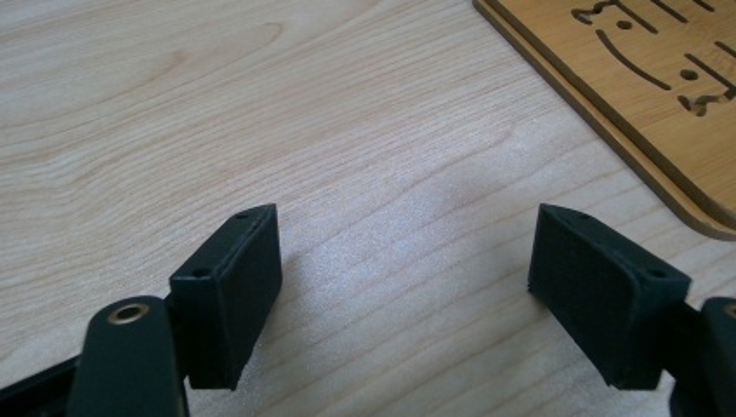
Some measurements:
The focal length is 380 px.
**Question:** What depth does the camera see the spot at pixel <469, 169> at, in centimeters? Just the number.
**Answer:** 12.4

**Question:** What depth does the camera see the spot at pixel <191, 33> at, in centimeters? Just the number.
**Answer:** 15.8

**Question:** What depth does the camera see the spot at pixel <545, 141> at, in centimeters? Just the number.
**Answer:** 12.9

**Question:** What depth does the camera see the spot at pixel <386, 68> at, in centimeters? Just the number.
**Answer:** 14.7

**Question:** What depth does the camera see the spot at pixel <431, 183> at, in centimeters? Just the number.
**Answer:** 12.2

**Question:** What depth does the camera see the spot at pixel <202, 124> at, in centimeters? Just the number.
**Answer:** 13.4

